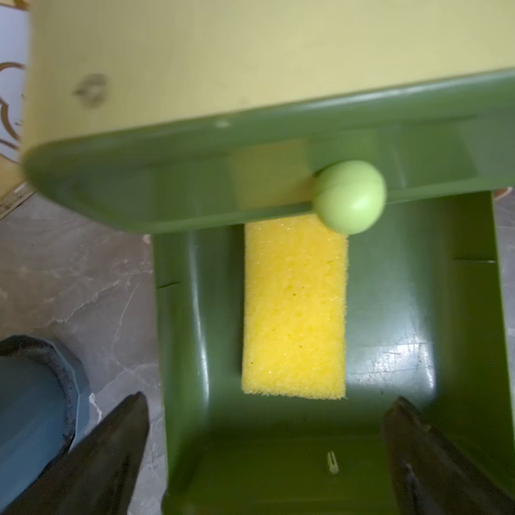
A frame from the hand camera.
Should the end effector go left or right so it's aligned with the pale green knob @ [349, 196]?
I'd say right.
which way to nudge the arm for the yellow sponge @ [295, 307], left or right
Right, I think.
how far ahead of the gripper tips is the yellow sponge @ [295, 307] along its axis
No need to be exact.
Approx. 3 in.
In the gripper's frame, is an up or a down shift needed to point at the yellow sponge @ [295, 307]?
For pointing at the yellow sponge @ [295, 307], the required vertical shift in the gripper frame is down.
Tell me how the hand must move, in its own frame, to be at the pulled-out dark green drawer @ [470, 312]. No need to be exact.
The gripper should go 5 in to the right, 1 in down and 3 in forward.
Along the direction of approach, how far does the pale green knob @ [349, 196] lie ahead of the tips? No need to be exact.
Around 1 in forward.
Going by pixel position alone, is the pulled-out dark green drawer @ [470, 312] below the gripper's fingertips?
No.
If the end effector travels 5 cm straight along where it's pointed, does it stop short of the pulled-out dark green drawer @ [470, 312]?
yes
